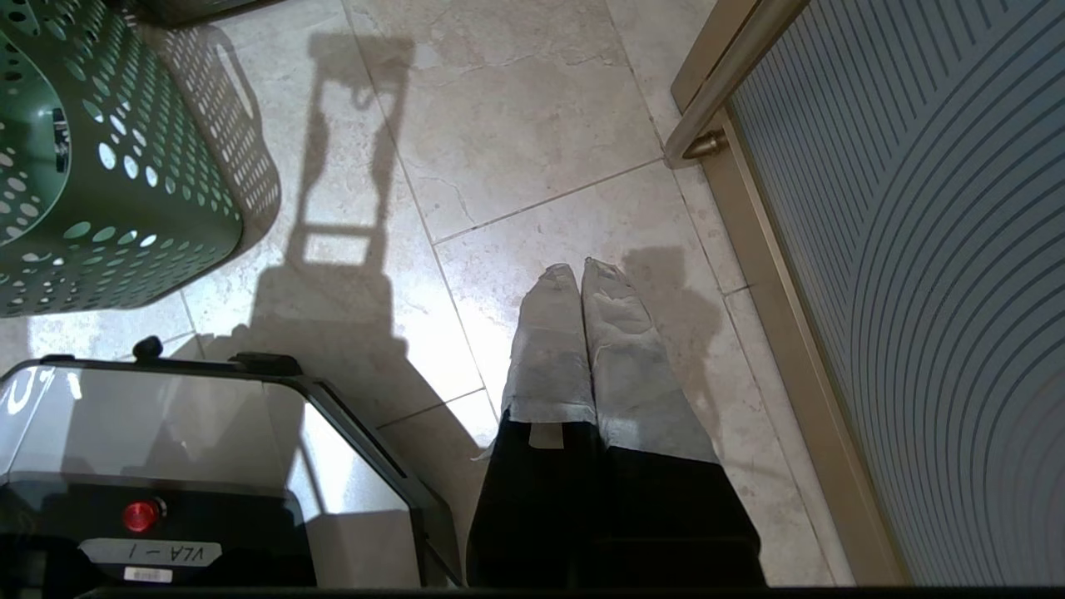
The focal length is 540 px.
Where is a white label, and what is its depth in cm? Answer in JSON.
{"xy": [151, 551], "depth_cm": 42.9}
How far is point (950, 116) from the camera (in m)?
0.32
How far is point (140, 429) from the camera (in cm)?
42.9
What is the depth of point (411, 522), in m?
0.44
